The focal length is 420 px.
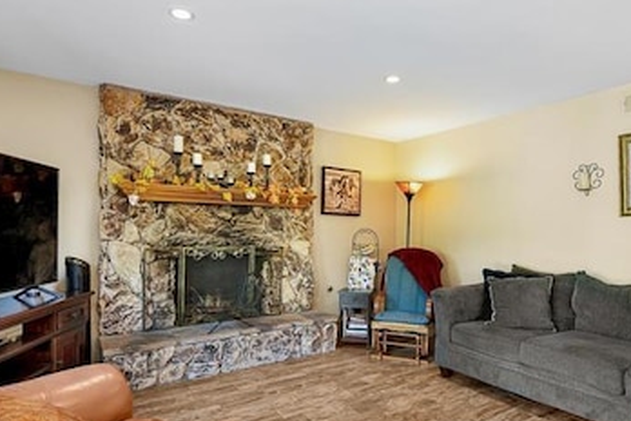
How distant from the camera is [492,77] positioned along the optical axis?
311 cm

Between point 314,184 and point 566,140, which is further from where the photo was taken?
point 314,184

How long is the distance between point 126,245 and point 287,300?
5.38 ft

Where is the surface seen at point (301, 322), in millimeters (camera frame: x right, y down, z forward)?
(-113, 1085, 4001)

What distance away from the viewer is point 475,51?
2694 millimetres

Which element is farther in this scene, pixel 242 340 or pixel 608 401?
pixel 242 340

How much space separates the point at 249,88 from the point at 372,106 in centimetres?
115

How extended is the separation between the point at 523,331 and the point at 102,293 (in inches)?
132

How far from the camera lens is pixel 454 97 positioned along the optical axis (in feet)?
11.7

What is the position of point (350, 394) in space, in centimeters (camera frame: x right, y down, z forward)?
(27, 136, 301)

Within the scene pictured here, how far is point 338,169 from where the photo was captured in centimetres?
482

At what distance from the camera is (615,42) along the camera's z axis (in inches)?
98.8

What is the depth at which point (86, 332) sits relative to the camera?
3205 millimetres

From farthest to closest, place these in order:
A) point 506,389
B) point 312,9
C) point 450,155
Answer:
point 450,155
point 506,389
point 312,9

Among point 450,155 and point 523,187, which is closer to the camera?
point 523,187

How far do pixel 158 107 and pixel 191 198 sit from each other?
0.83 meters

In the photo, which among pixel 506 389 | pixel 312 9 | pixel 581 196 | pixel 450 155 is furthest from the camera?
pixel 450 155

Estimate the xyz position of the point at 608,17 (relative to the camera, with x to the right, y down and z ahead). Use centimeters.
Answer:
(160, -104, 223)

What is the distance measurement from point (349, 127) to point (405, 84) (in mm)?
1400

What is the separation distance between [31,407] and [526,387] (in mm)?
2809

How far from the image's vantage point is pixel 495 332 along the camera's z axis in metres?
3.02

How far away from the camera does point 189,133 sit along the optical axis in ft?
12.7

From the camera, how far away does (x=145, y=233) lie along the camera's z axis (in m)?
3.70
